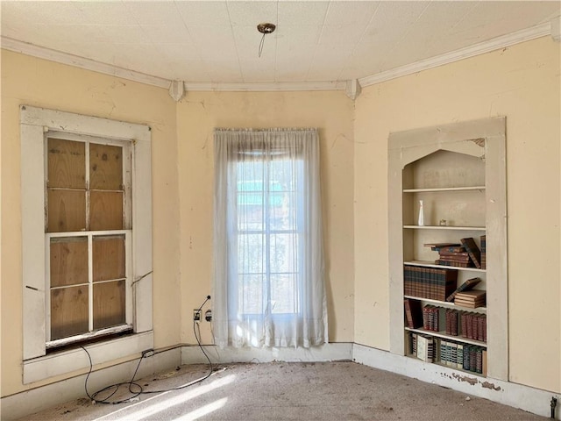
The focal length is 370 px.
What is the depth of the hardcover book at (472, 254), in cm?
301.0
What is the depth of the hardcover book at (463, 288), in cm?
308.2
